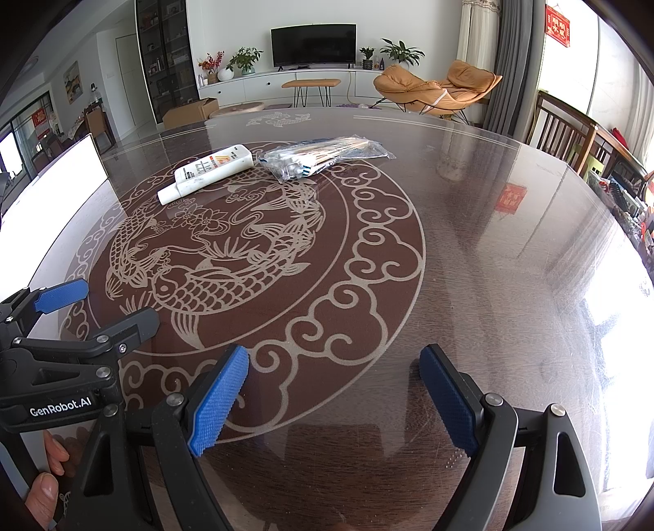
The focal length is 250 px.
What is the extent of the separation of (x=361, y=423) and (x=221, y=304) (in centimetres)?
10.0

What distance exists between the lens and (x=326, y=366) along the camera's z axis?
0.380 ft

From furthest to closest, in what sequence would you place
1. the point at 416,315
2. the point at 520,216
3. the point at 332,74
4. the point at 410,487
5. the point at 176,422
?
the point at 332,74, the point at 520,216, the point at 416,315, the point at 410,487, the point at 176,422

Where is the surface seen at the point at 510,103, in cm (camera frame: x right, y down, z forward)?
(162.7, -159.4, 140.0)

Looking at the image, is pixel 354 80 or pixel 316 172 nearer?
pixel 316 172

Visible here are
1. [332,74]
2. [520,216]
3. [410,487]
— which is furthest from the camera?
[332,74]

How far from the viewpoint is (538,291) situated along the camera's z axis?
0.139m

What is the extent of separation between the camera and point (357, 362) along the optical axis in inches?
4.59

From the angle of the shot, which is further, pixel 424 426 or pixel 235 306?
pixel 235 306

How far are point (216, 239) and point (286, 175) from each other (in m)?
0.076

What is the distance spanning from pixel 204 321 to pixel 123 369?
0.220ft

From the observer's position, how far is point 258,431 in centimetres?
9.6

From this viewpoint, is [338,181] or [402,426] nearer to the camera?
[402,426]

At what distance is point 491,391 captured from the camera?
102 mm

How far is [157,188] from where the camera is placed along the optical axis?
0.231m

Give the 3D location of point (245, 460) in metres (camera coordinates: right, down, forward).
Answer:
(-0.039, 0.081, 0.086)

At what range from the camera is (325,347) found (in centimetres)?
12.2

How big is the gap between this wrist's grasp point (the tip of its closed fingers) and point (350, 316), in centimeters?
1.9

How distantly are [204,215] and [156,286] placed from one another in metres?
0.075

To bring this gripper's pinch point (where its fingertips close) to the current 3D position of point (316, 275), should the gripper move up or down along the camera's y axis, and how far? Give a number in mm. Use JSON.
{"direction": "up", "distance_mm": 39}

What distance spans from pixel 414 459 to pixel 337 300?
0.303ft

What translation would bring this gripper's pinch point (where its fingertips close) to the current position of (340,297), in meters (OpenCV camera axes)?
(0.004, -0.026, 0.010)

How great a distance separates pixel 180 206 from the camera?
0.202 meters

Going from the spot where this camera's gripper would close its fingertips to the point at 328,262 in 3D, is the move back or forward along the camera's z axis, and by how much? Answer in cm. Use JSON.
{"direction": "forward", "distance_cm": 2.6}

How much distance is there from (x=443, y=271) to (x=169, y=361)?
0.569 ft

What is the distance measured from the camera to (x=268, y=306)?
136 mm

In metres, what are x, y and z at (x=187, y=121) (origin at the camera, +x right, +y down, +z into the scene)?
(-1.617, -1.780, 2.083)
